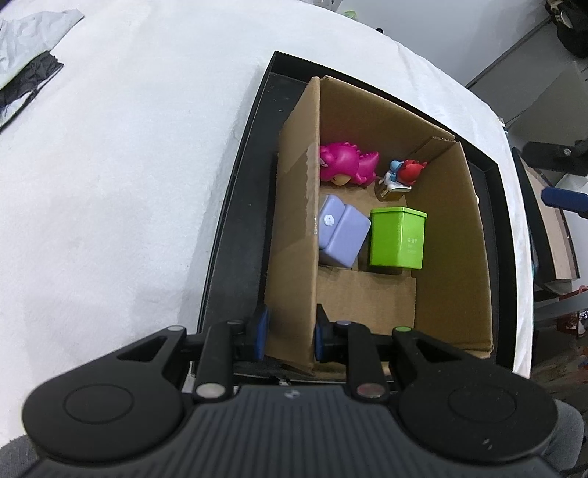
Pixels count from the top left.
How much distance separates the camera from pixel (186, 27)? 28 cm
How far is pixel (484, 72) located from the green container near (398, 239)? 168 cm
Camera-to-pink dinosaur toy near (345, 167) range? 23 cm
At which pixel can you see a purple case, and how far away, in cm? (341, 235), 20 cm
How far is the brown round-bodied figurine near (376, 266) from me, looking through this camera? Not in view
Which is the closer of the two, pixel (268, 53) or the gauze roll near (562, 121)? Not in this picture
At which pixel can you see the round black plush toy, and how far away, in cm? Can't see any round black plush toy
